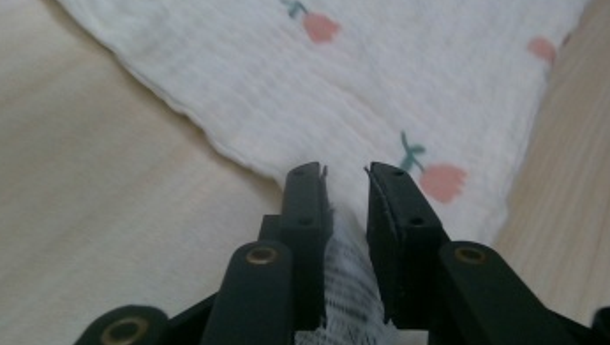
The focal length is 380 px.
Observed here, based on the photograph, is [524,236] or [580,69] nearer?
[524,236]

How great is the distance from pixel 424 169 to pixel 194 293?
77 mm

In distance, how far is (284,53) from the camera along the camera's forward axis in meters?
0.136

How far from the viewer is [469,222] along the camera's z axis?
0.111 m

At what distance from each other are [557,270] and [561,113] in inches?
2.96

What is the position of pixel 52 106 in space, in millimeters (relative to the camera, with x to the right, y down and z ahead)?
(-80, -21, 120)

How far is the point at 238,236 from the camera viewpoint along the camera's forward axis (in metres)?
0.114

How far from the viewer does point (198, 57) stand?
139mm

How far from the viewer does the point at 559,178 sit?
151mm

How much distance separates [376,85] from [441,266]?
0.281 feet

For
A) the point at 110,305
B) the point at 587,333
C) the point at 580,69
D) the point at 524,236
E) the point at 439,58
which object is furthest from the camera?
the point at 580,69

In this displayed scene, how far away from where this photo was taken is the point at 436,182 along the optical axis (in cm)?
11.8

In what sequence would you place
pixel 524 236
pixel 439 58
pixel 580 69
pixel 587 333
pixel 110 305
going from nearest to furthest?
1. pixel 587 333
2. pixel 110 305
3. pixel 524 236
4. pixel 439 58
5. pixel 580 69

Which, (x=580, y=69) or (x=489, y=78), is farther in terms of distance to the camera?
(x=580, y=69)

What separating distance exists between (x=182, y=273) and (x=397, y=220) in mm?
64

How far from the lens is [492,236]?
113mm

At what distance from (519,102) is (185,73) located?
5.32 inches

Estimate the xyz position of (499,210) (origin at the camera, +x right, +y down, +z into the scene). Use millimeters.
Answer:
(63, 12, 122)

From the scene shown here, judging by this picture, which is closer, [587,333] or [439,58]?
[587,333]

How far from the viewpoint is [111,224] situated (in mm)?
108

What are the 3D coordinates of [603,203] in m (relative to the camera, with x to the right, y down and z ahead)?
(0.119, 0.012, 0.150)

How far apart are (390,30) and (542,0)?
10.6 cm

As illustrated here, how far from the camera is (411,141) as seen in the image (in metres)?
0.126
